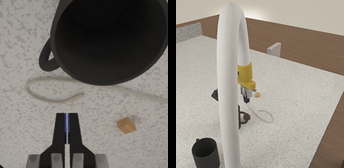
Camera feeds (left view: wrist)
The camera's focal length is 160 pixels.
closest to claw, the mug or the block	the mug
